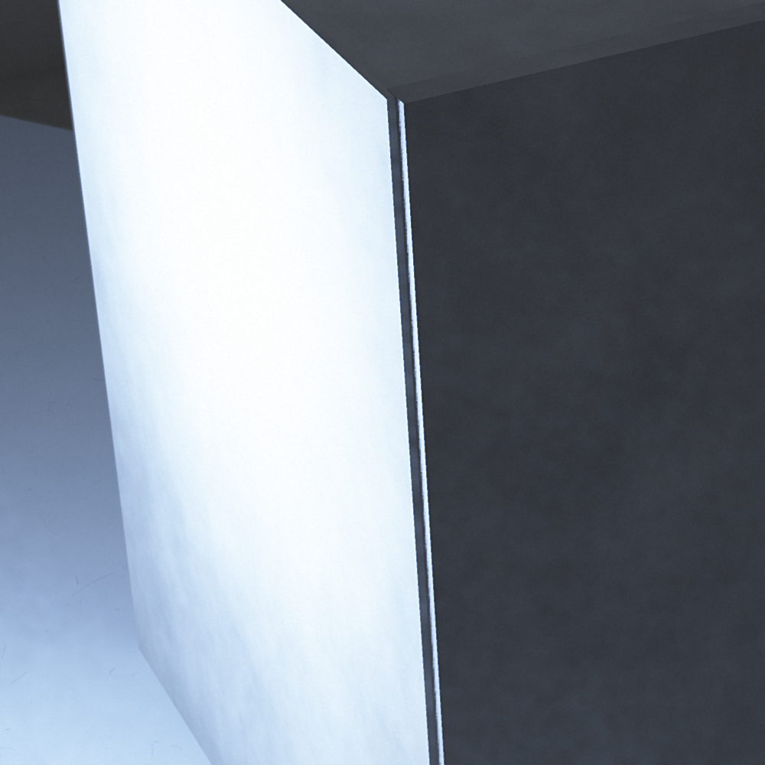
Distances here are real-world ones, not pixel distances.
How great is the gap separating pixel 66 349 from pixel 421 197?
37.88 inches

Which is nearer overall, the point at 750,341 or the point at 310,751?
the point at 750,341

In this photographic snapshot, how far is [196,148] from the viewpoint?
1.352 m

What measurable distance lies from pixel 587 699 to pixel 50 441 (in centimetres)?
75.0

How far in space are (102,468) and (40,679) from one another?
0.231m

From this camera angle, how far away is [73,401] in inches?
78.03

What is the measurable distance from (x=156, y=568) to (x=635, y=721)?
1.411ft

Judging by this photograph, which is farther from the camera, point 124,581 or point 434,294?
point 124,581

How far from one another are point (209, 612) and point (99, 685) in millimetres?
178

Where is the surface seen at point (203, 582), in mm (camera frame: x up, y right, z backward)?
(-104, -94, -1542)

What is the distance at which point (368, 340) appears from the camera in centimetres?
118.7

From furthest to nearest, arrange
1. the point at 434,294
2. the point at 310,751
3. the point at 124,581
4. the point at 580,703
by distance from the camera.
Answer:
the point at 124,581 → the point at 310,751 → the point at 580,703 → the point at 434,294

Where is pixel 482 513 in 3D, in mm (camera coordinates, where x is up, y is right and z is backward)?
(-53, 40, -1191)

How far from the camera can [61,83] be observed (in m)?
4.630

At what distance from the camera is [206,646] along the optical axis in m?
1.570

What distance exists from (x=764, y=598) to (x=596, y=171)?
0.770 feet

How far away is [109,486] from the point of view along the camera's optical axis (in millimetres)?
1885

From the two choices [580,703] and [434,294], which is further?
[580,703]

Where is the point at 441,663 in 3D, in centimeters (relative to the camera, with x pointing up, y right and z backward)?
(-11.6, 2.4, -121.8)

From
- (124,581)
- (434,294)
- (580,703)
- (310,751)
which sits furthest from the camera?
(124,581)

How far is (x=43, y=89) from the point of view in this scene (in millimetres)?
4611

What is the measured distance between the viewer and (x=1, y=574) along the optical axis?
180.4 centimetres

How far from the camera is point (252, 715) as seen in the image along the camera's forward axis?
1.514 metres
